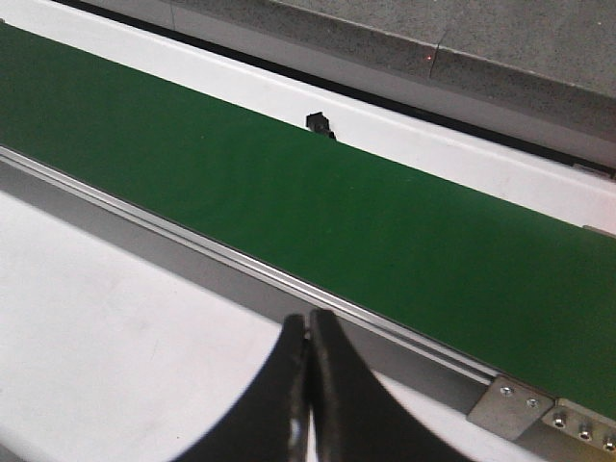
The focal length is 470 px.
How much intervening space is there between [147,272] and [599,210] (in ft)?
1.42

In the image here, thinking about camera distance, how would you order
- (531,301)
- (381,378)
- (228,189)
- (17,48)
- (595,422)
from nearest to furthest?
1. (595,422)
2. (531,301)
3. (381,378)
4. (228,189)
5. (17,48)

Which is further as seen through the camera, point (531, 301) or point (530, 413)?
point (531, 301)

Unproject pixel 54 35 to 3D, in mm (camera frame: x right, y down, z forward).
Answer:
(-341, -251, 650)

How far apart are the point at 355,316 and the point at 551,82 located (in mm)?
318

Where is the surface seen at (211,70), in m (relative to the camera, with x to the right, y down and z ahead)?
(-0.121, -0.192, 0.612)

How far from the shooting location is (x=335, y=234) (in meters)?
0.35

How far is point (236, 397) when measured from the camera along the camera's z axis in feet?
1.09

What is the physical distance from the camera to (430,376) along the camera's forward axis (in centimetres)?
32.3

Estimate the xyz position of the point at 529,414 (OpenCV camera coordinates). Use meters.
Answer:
(0.137, 0.118, 0.291)

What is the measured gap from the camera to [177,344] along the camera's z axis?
1.168 feet

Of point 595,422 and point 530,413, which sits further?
point 530,413

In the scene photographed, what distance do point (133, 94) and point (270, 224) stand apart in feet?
0.69

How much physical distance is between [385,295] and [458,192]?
122 mm

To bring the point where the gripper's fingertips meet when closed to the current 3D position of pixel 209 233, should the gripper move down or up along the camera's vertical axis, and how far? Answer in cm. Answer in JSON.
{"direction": "up", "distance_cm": 2.2}

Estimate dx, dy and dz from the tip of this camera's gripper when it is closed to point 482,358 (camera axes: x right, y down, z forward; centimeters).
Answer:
(10.4, 5.2, 17.2)

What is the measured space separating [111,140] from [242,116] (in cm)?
11.4

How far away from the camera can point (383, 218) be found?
0.36 meters

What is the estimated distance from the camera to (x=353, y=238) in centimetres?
34.6

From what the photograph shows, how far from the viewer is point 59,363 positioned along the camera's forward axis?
1.118ft

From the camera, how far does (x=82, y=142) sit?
402mm

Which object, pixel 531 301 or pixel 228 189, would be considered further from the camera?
pixel 228 189

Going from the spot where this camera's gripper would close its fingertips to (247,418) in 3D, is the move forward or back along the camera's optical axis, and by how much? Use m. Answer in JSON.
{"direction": "back", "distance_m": 0.046}

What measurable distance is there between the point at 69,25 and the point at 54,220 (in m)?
0.37

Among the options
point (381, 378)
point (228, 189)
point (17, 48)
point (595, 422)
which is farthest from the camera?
point (17, 48)

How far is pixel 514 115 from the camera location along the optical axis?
20.36 inches

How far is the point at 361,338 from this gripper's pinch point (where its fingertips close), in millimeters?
221
